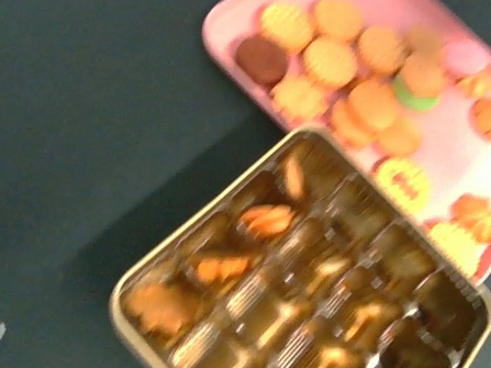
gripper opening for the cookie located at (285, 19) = 0.05 m
